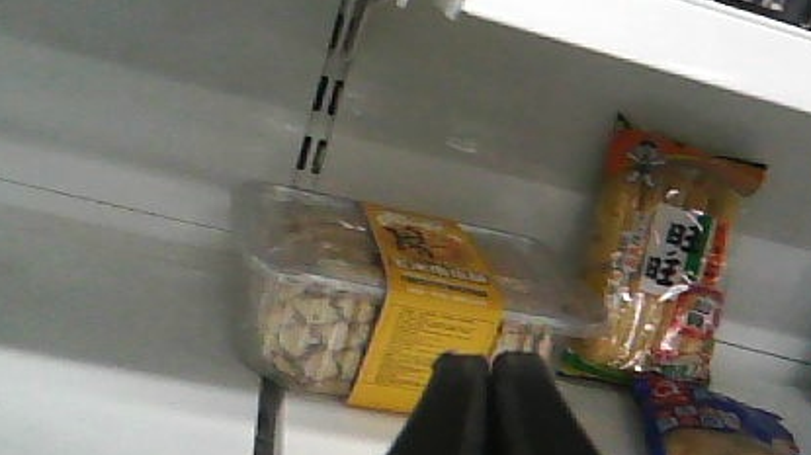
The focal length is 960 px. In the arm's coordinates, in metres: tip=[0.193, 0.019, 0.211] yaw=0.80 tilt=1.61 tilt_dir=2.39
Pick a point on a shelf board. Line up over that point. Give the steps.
Shelf board: pixel (63, 432)
Spot straight below the gripper: below the picture
Gap right in the picture ≈ -0.140 m
Gap up in the picture ≈ 0.317 m
Picture right, in the arm's axes = (cos(yaw), sin(yaw)) = (cos(0.80), sin(0.80)) = (0.697, 0.717)
Picture up, in the arm's axes = (-sin(yaw), cos(yaw)) = (-0.717, 0.697)
Move = gap right × picture right + gap up × picture up = -0.140 × (0.697, 0.717) + 0.317 × (-0.717, 0.697) = (-0.325, 0.121) m
Target = tip + move = (0.193, 0.019) + (-0.325, 0.121) = (-0.132, 0.140) m
Distance to move = √((-0.325)² + 0.121²) = 0.347 m
Lined up before the move (within 0.02 m)? 0.347 ≥ 0.02, so no
